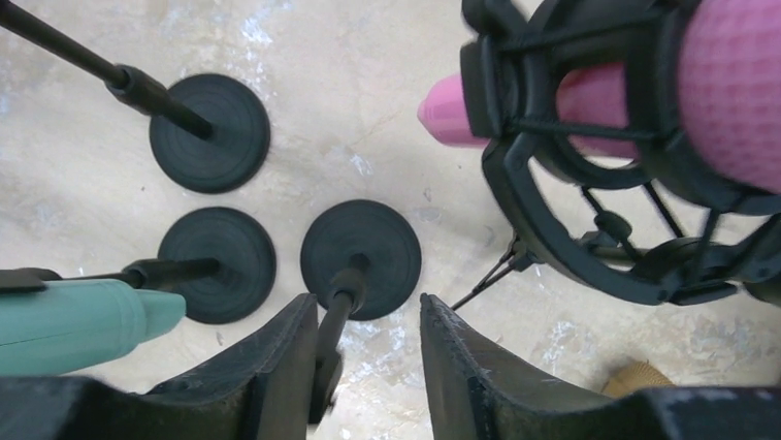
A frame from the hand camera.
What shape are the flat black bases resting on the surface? Round, like discs.
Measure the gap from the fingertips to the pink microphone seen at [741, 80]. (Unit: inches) roughly 4.5 inches
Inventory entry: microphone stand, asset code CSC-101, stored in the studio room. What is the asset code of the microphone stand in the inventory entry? CSC-101
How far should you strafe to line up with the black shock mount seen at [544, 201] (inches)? Approximately 1.4 inches right.
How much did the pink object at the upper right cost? I can't tell its price from the photo.
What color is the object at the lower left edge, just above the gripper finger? It is a light teal green.
